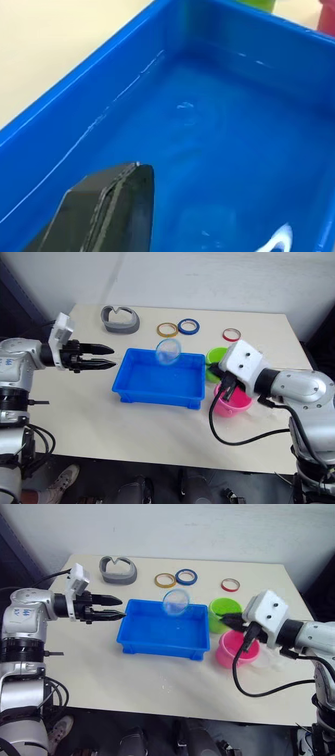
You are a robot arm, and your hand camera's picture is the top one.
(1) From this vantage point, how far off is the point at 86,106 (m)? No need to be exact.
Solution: 0.28 m, roughly.
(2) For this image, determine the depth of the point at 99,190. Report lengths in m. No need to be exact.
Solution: Its depth is about 0.08 m.
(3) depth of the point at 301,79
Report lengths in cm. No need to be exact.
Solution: Around 33 cm.
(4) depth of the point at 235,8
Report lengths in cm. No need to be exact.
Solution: That's 33 cm.
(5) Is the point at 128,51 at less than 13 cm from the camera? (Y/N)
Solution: N
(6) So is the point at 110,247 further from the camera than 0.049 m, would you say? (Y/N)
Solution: Y
